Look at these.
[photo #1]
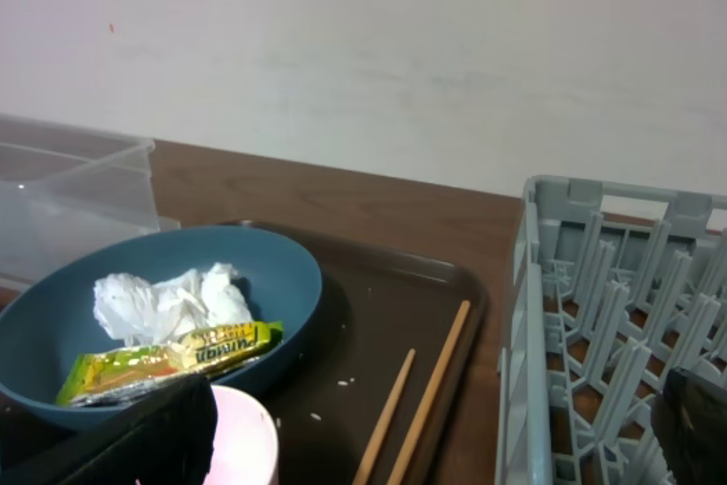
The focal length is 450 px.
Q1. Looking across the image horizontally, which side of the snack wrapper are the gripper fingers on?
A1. right

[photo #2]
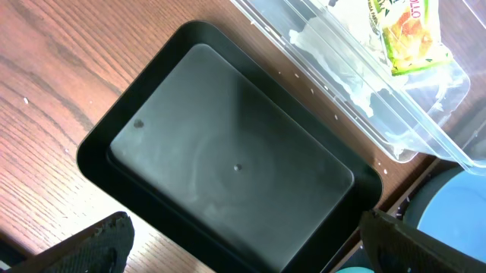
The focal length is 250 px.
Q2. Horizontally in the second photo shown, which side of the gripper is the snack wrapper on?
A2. right

